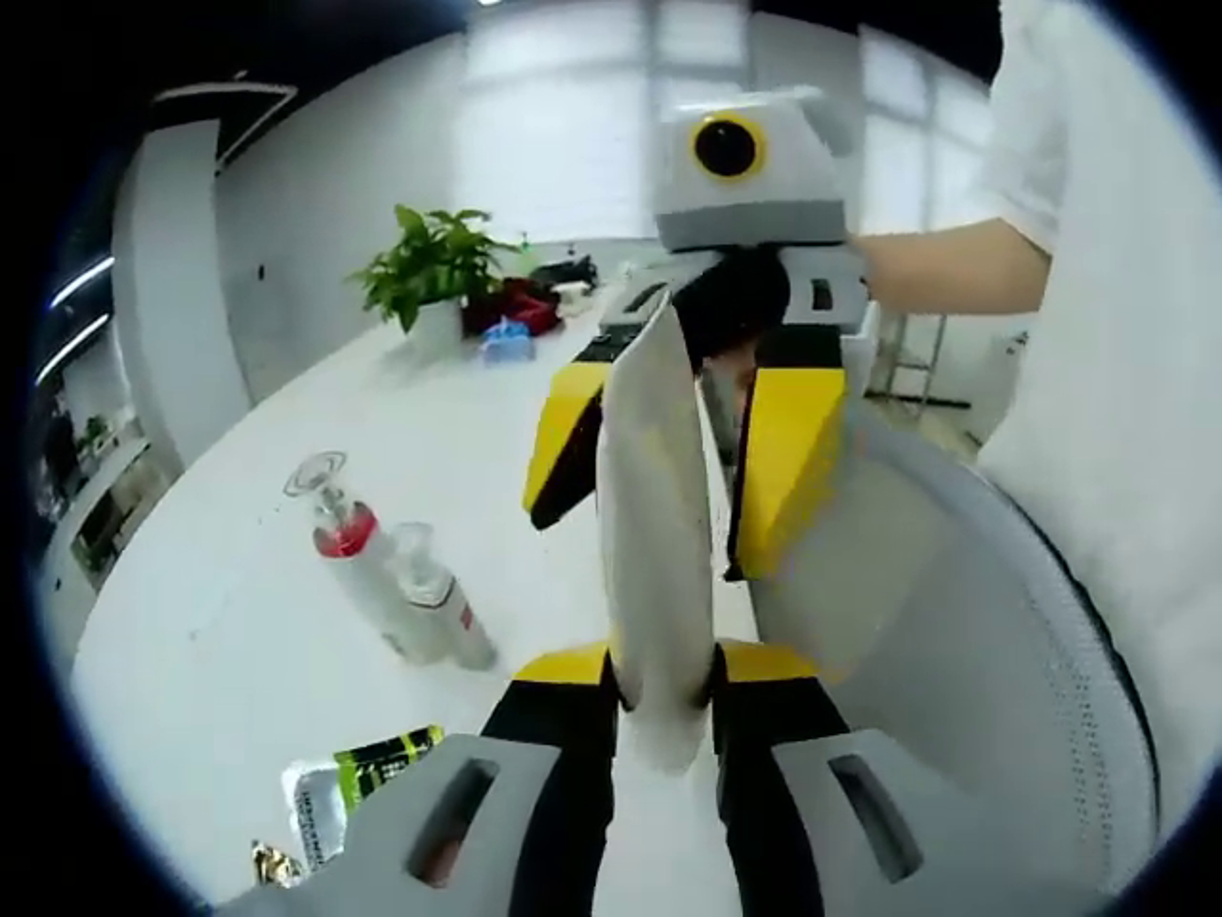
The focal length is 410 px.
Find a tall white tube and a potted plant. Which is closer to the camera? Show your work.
Tall white tube: pixel (652, 478), depth ~ 7.7 cm
Potted plant: pixel (440, 266), depth ~ 68.0 cm
Depths: 7.7 < 68.0
Closer to the camera: tall white tube
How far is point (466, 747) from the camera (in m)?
0.054
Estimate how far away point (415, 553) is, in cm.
18.4
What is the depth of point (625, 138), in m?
1.587
